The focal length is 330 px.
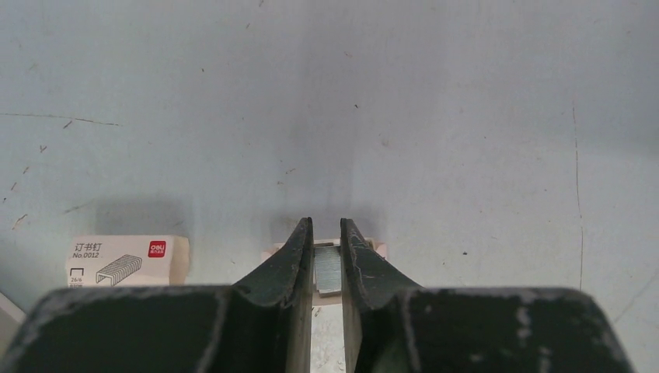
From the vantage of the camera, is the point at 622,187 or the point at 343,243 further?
the point at 622,187

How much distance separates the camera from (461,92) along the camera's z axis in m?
0.189

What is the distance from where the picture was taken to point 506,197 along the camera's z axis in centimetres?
19.0

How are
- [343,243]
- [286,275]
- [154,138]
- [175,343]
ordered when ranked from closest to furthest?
[175,343]
[286,275]
[343,243]
[154,138]

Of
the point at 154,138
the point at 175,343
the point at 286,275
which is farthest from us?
the point at 154,138

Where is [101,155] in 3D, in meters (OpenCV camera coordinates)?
(-0.130, -0.018, 0.187)

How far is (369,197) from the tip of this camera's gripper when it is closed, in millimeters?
47

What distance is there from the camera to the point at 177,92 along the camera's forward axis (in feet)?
0.616

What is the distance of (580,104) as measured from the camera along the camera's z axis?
0.190 metres

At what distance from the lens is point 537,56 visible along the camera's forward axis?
0.190 metres

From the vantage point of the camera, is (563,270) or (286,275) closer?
(286,275)

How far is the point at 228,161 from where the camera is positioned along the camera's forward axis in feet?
0.617

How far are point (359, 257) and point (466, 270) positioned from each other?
117mm

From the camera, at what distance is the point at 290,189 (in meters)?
0.188

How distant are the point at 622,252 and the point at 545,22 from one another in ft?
0.457

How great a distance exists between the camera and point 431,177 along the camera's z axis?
0.621 feet

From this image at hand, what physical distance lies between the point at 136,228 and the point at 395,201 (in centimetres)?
14.8

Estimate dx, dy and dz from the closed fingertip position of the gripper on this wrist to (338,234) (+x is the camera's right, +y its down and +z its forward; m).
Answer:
(0.006, 0.009, 0.039)

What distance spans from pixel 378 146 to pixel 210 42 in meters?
0.112

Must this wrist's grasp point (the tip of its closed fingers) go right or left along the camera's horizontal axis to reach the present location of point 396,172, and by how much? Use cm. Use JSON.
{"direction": "right", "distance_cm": 3.9}

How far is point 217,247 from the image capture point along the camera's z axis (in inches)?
7.40

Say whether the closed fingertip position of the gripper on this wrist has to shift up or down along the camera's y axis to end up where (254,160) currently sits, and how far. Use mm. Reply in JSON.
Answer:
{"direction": "up", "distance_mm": 33}

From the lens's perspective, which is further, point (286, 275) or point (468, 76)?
point (468, 76)

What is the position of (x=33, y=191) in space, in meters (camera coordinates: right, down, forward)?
(-0.168, 0.002, 0.187)

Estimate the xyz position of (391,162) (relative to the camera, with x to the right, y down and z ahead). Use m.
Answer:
(0.034, -0.014, 0.189)

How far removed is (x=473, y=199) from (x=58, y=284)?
240 millimetres

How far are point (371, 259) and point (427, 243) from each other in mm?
103
